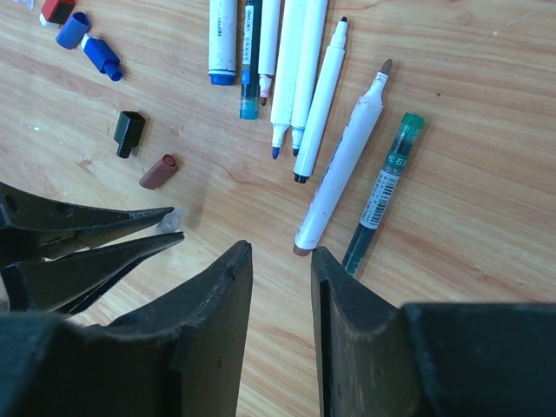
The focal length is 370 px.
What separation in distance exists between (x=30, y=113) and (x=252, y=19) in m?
0.260

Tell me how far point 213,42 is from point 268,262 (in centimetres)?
13.3

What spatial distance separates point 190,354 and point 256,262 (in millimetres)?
176

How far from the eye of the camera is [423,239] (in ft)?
0.597

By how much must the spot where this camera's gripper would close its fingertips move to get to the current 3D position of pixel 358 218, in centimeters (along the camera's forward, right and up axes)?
(4.9, 4.2, 1.2)

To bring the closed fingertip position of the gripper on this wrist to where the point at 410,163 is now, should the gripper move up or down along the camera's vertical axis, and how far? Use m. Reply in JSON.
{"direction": "up", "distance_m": 0.039}

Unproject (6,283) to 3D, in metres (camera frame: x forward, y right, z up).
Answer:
(0.148, -0.105, -0.029)

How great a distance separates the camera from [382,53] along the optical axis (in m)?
0.174

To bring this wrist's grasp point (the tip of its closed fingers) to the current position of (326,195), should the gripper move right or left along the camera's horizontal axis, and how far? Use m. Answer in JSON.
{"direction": "right", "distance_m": 0.024}

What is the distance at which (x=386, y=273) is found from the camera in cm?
19.6

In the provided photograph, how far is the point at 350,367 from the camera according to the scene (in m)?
0.053

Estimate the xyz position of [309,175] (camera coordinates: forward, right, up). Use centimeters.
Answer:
(20.2, 1.7, 1.8)

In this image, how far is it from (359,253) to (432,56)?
0.100m

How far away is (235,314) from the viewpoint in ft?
0.373

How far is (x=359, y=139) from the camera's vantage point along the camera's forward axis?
18.1 cm

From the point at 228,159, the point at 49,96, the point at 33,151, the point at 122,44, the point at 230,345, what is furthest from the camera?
the point at 33,151

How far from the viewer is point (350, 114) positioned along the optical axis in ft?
0.619

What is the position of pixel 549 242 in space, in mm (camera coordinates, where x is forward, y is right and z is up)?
(154, 117, -15)

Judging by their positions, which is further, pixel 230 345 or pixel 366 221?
pixel 366 221

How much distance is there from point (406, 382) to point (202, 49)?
233mm

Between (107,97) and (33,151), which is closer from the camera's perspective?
(107,97)

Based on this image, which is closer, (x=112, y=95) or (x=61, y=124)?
(x=112, y=95)

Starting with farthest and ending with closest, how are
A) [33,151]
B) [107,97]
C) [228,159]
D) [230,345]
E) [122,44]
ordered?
[33,151] > [107,97] > [122,44] > [228,159] > [230,345]

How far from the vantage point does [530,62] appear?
0.474ft

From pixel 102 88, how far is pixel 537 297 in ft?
1.017

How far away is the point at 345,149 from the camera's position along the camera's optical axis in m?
0.184

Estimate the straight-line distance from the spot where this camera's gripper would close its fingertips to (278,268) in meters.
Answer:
0.087
